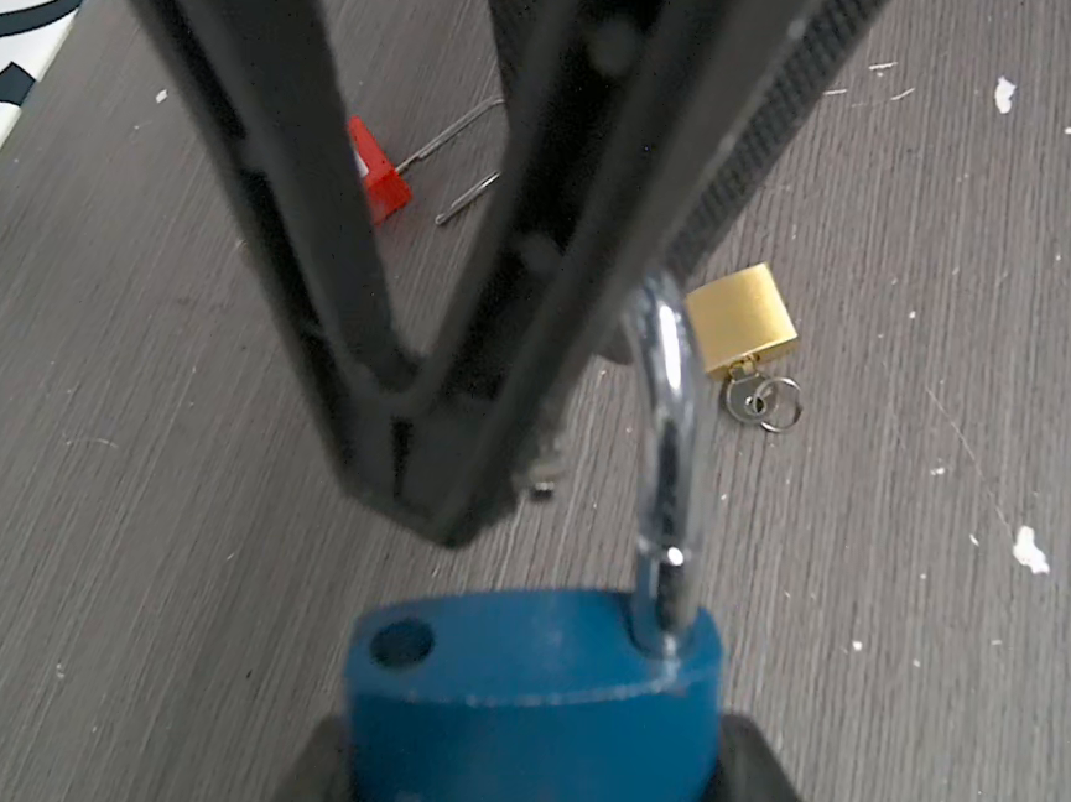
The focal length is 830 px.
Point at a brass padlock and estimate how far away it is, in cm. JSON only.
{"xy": [741, 321], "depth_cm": 26.1}
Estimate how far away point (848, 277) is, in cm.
26.6
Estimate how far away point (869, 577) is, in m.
0.228
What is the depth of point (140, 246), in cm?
39.6
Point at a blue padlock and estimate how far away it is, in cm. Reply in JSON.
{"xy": [535, 744], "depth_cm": 7.8}
